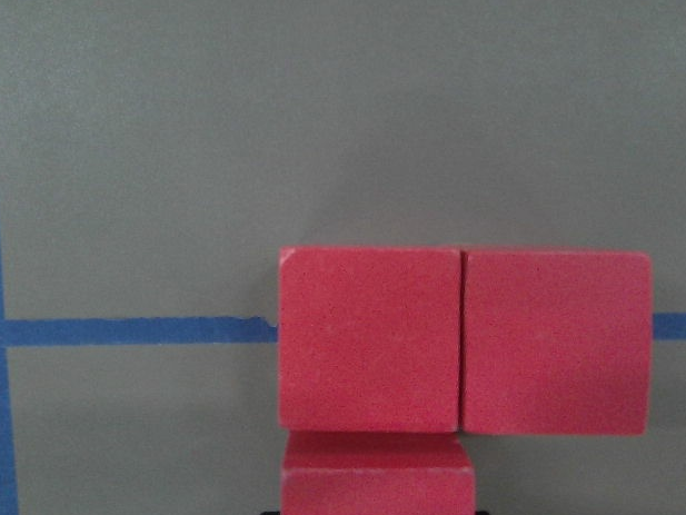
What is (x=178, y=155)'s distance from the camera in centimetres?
18.6

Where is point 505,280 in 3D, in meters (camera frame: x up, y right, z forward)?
(-0.006, 0.044, 0.140)

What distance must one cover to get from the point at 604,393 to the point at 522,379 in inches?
0.90

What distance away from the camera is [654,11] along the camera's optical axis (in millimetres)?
185

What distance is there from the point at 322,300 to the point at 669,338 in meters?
0.137

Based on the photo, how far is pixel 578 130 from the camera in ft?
0.614

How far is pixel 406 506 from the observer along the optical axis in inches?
5.25

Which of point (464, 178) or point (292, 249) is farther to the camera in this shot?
point (464, 178)

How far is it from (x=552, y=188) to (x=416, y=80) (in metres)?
0.063

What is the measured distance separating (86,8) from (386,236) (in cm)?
13.5

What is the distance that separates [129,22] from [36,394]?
0.140m

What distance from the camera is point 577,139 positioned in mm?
187

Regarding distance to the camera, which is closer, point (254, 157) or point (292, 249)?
point (292, 249)

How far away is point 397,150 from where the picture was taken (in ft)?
0.613

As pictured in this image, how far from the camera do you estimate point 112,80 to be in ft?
0.604

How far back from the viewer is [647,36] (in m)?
0.185

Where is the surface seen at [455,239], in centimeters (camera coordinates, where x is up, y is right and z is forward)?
(0.7, 4.1, 18.9)

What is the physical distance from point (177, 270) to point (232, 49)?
0.082m

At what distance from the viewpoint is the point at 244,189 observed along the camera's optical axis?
0.187m

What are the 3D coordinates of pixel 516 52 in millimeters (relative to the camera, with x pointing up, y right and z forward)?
(73, 62, 185)

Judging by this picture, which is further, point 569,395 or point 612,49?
point 612,49
